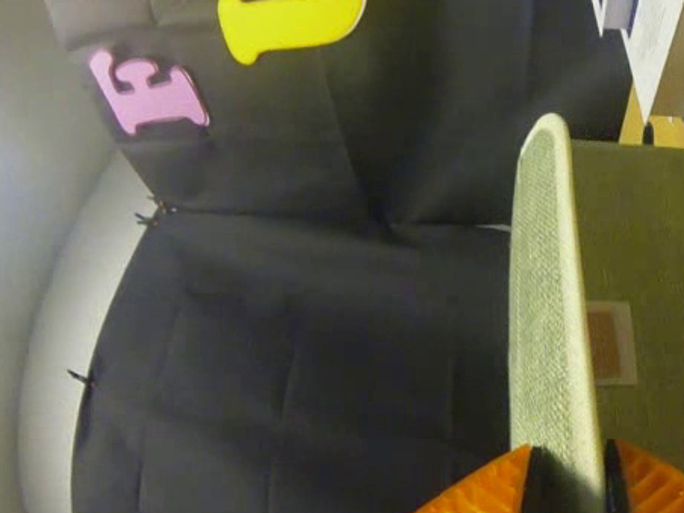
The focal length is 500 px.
- Please determine whether point <259, 220> is closer to the camera than point <674, 344>. (Y/N)
- N
- Could you figure out which of point <474, 238> and point <351, 485> is farther away?
- point <474, 238>
- Is point <675, 416> less than 9 inches away from where the picture was taken? (Y/N)
- Y
- How far away from the viewer does point <327, 410> sit?
- 36.1 inches
- Report the depth value at point <179, 212>.
- 55.1 inches
- distance point <259, 220> and point <674, 344>
- 46.0 inches
